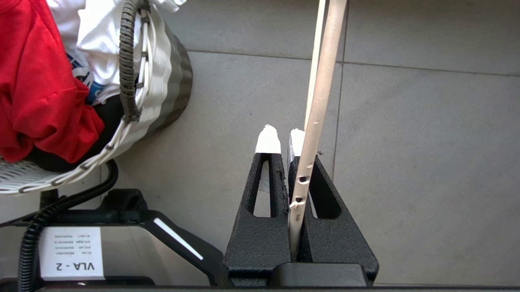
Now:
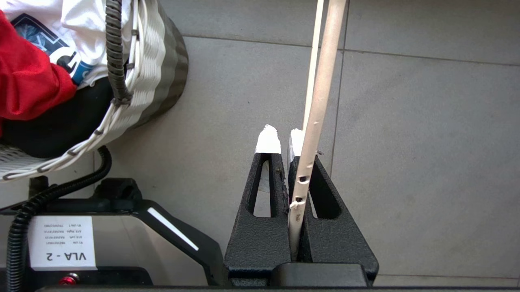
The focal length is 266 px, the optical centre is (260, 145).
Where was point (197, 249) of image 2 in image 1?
[202, 258]
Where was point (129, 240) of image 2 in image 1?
[136, 250]
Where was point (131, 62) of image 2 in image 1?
[140, 82]
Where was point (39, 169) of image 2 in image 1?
[53, 183]
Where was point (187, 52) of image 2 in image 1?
[191, 67]
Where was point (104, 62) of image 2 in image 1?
[115, 82]
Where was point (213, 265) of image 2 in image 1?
[217, 274]
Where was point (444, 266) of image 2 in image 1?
[447, 275]
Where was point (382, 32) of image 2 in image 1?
[380, 45]
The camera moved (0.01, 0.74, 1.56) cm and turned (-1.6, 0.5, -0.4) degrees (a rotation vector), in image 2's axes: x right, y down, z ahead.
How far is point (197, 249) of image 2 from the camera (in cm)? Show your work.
In image 1: (202, 258)
Lens distortion: small
With the camera's turn undone = (202, 258) rotated by (1.6, -0.5, 0.4) degrees = (199, 249)
Disparity in x = 199 - 197 = 2 px, too small to triangulate
Estimated depth ≈ 49.6 cm
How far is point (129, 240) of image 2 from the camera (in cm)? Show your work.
In image 1: (136, 250)
Lens distortion: small
With the camera's turn undone = (136, 250) rotated by (1.6, -0.5, 0.4) degrees = (134, 241)
Disparity in x = 134 - 129 = 5 px, too small to triangulate
Estimated depth ≈ 43.1 cm
